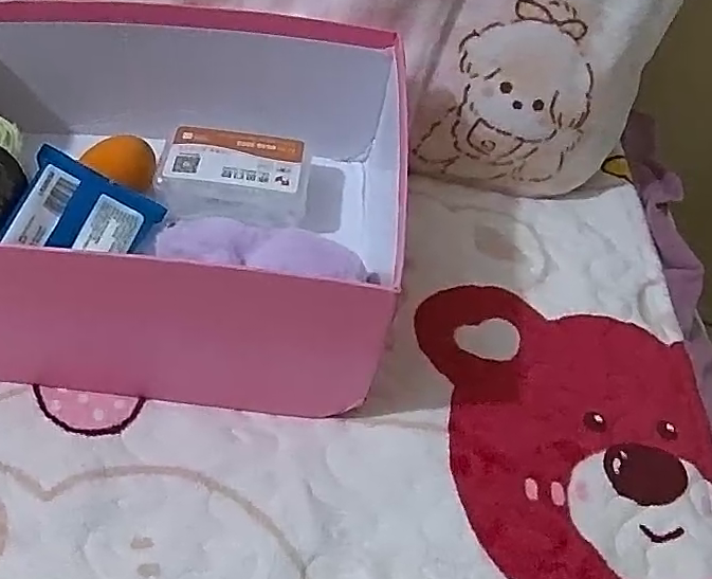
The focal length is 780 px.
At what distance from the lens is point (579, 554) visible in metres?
0.355

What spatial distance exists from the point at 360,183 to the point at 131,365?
21.1cm

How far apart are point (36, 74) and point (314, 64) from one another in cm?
17.6

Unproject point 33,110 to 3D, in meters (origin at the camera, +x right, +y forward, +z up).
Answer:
(-0.210, 0.488, 0.127)

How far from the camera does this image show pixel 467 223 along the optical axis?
507 millimetres

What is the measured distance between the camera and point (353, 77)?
470mm

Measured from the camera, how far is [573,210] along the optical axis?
0.541 m

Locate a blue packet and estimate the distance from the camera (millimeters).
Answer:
[83, 212], 422 millimeters

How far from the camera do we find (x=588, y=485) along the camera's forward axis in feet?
1.254

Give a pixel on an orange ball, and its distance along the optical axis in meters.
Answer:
[120,159], 0.450 meters

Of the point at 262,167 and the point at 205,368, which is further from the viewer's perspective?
the point at 262,167

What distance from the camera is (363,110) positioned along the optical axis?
48.9cm

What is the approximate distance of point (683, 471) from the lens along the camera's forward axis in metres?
0.397

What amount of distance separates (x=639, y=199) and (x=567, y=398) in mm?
216

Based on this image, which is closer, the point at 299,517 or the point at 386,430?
the point at 299,517

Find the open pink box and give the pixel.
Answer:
(114, 328)

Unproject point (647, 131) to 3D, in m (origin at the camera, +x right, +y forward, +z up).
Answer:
(0.244, 0.628, 0.141)

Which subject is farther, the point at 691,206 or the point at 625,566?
the point at 691,206

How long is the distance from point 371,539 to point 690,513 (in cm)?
17.5

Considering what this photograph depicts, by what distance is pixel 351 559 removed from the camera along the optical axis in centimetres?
33.8

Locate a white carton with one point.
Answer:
(236,169)
